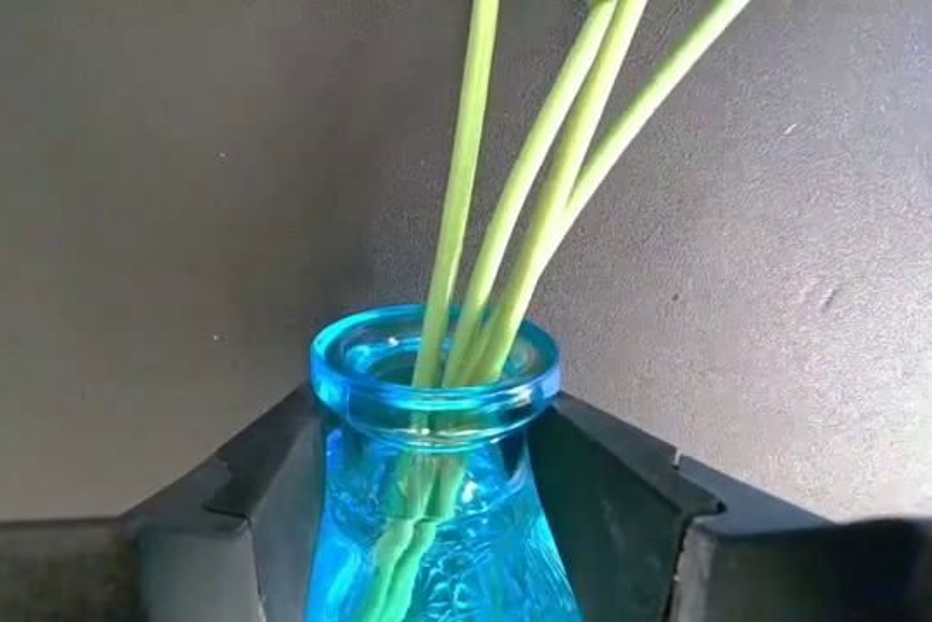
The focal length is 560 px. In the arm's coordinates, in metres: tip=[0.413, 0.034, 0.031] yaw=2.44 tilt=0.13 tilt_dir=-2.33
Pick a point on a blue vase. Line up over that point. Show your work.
Blue vase: pixel (435, 552)
Going straight down, the gripper lands at: (443, 409)
Error right in the image ≈ -0.002 m
Error up in the image ≈ -0.018 m
Image right, in the arm's axes = (cos(yaw), sin(yaw)) = (cos(2.44), sin(2.44)) = (-0.764, 0.645)
Image up, in the arm's axes = (-sin(yaw), cos(yaw)) = (-0.645, -0.764)
Move = error right * image right + error up * image up = -0.002 * (-0.764, 0.645) + (-0.018) * (-0.645, -0.764) = (0.013, 0.012) m
New position = tip + move = (0.413, 0.034) + (0.013, 0.012) = (0.426, 0.046) m
Distance to move = sqrt(0.013^2 + 0.012^2) = 0.018 m
Lined up before the move (within 0.02 m)? 0.018 < 0.02, so yes
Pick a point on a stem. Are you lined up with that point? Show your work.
Stem: pixel (542, 145)
Going straight down, the gripper lands at: (443, 409)
Error right in the image ≈ 0.022 m
Error up in the image ≈ 0.050 m
Image right, in the arm's axes = (cos(yaw), sin(yaw)) = (cos(2.44), sin(2.44)) = (-0.764, 0.645)
Image up, in the arm's axes = (-sin(yaw), cos(yaw)) = (-0.645, -0.764)
Move = error right * image right + error up * image up = 0.022 * (-0.764, 0.645) + 0.050 * (-0.645, -0.764) = (-0.049, -0.024) m
New position = tip + move = (0.413, 0.034) + (-0.049, -0.024) = (0.364, 0.010) m
Distance to move = sqrt((-0.049)^2 + (-0.024)^2) = 0.055 m
Lined up (within 0.02 m)? 0.055 >= 0.02, so no
